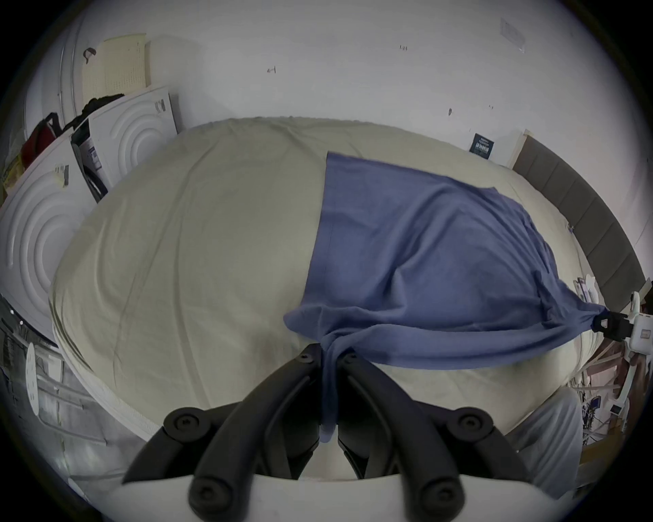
Input: Report the depth value at point <329, 237>. Use cm.
Output: Approximately 26.0 centimeters
Input: I'd like the distance from the camera to point <202, 326>. Use cm.
Output: Approximately 17.5 centimeters
Input: Tell me how much more distant point <329, 164> is than point <430, 260>. Use cm.
Output: Approximately 15.8 centimeters
Input: Could you estimate how far the cloth at pixel <416, 246> is from the camera, in cm?
Output: Approximately 25.1 centimeters
